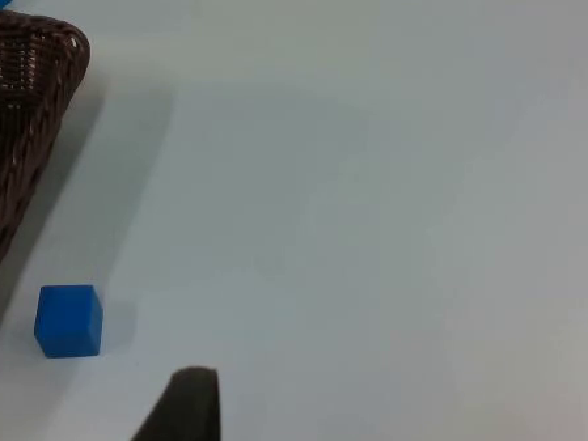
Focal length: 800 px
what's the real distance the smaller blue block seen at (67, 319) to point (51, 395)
The 3D distance between the smaller blue block seen at (67, 319) and point (51, 395) comes to 4.4 centimetres.

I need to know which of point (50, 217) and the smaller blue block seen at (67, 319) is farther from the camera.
Ranking point (50, 217) and the smaller blue block seen at (67, 319) by depth, the farther comes out as point (50, 217).

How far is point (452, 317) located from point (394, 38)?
A string stretched from point (452, 317) to point (394, 38) would measure 26.4 centimetres.

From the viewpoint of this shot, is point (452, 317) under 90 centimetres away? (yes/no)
yes

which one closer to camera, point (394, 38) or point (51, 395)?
Between point (394, 38) and point (51, 395), the one that comes first in depth is point (51, 395).

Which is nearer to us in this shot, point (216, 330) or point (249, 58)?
In this photo, of point (216, 330) and point (249, 58), the one closer to the camera is point (216, 330).

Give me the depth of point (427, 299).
From where the picture was taken, point (427, 299) is about 47.6 centimetres away.

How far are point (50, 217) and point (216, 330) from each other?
The estimated distance from point (216, 330) to point (50, 217) is 14.1 centimetres.

